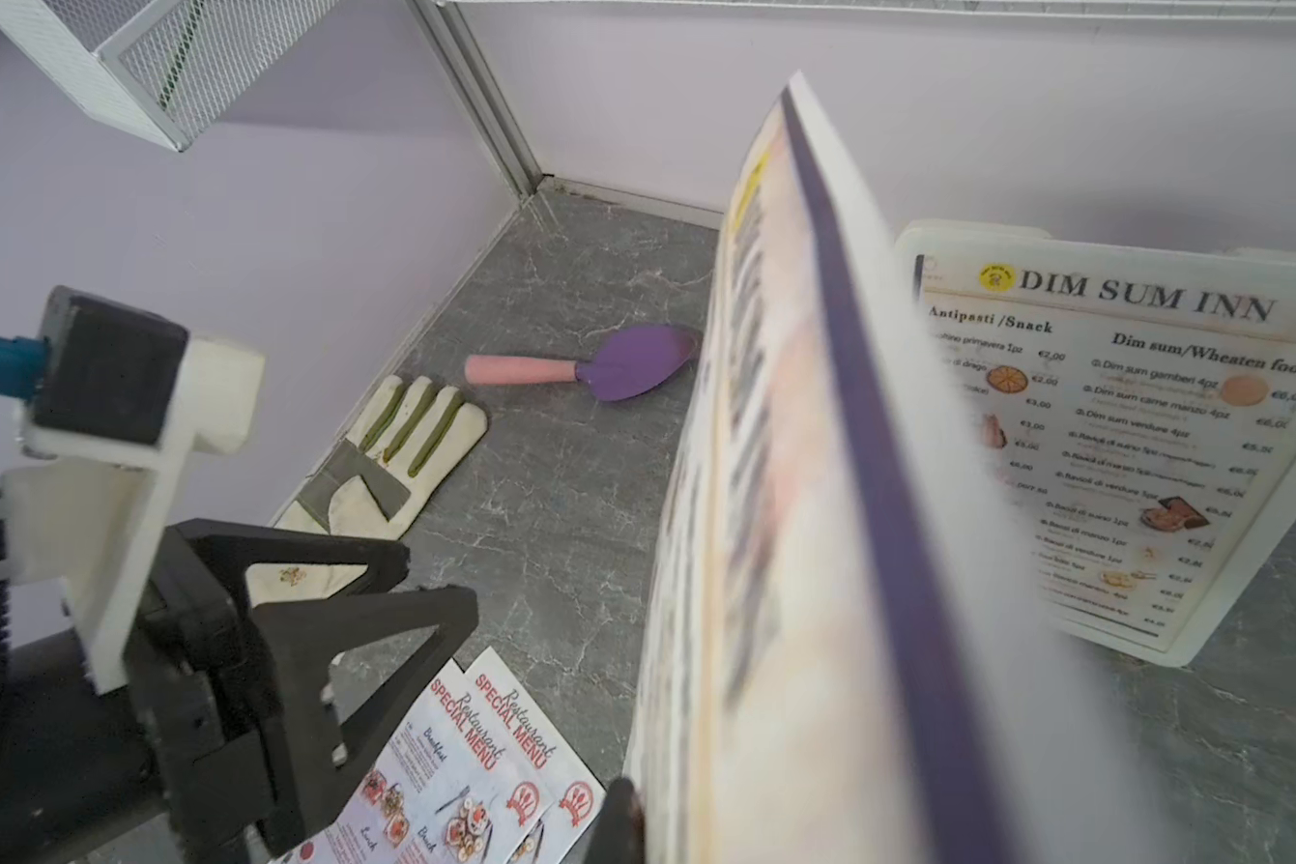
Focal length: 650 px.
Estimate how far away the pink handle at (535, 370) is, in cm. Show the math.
Real size ~ 10.2 cm
Edges: (465, 370), (576, 370)
Size in pixels = 576 - 465 = 111 px
Depth = focal length * real size / size in pixels = 650 * 10.2 / 111 = 59.7 cm
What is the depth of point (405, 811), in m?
0.444
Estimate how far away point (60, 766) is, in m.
0.156
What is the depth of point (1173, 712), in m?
0.339
